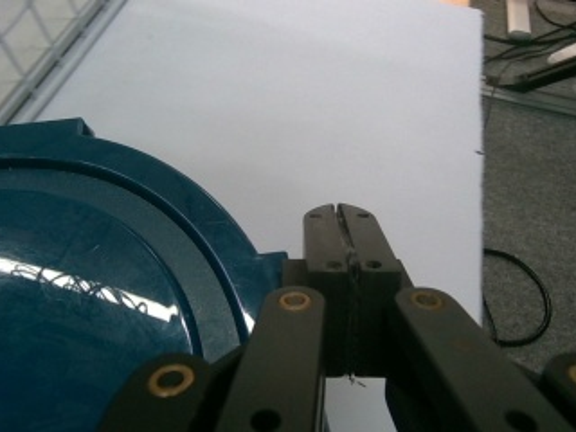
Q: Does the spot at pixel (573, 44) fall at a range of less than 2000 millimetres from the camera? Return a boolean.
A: true
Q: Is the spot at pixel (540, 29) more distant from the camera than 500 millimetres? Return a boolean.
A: true
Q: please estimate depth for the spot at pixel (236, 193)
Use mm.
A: 189 millimetres
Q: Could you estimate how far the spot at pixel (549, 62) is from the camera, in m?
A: 1.176 metres
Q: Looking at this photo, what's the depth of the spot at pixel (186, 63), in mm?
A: 227 millimetres
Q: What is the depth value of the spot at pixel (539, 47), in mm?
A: 1235 millimetres
